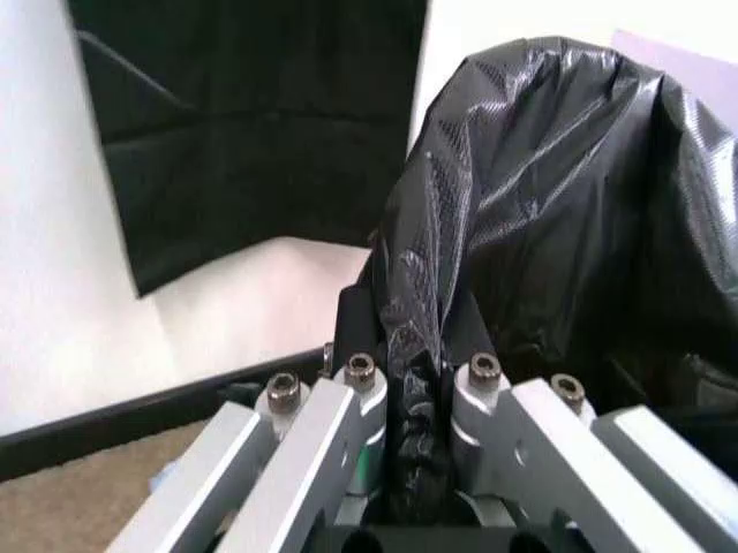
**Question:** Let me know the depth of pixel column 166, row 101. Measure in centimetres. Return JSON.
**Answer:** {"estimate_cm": 30.9}

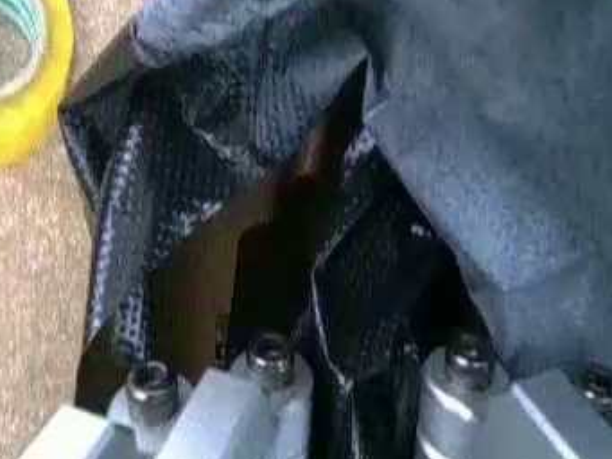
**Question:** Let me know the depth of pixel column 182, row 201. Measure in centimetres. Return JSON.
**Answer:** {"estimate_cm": 11.1}

